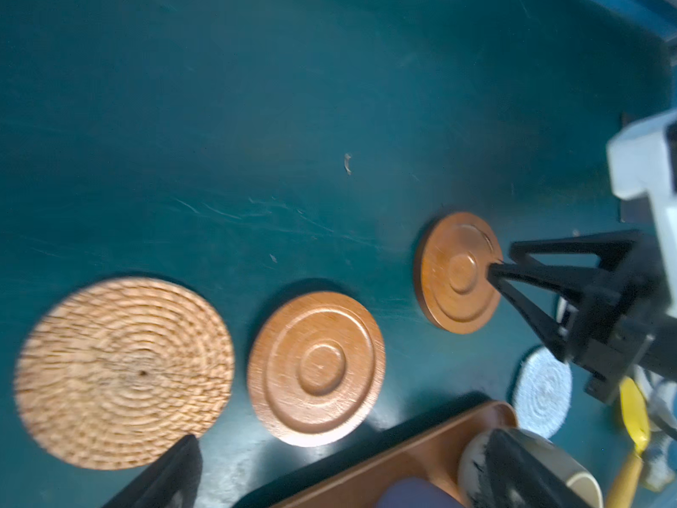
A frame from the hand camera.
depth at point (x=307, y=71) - 21 centimeters.
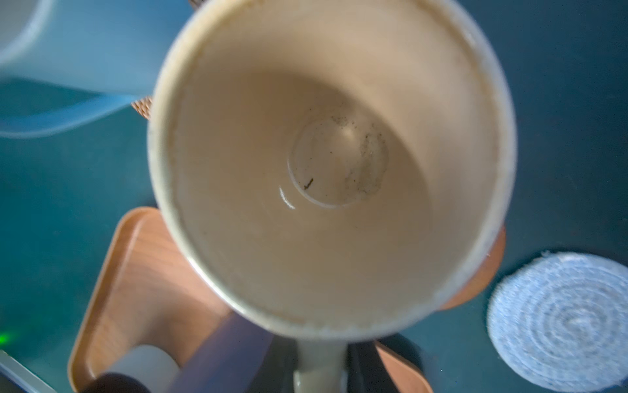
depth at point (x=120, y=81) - 11 centimeters.
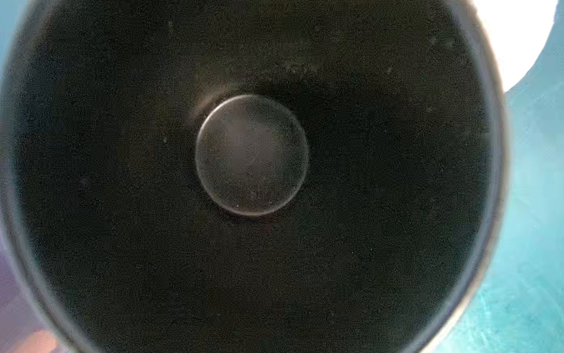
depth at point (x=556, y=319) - 18 centimeters.
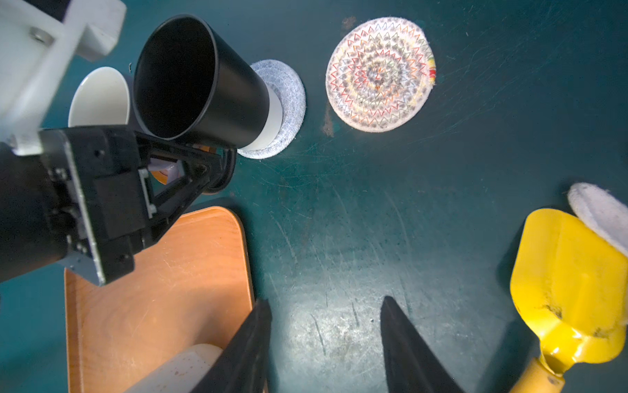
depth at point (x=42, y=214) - 11 centimeters.
